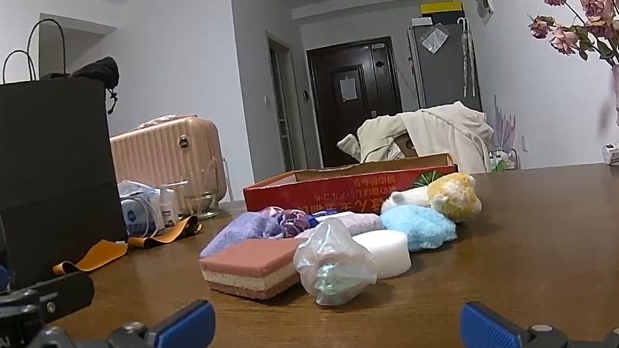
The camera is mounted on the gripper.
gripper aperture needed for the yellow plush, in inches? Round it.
2 in.
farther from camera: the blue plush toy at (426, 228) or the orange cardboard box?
The orange cardboard box.
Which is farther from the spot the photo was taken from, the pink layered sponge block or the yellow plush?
The yellow plush.
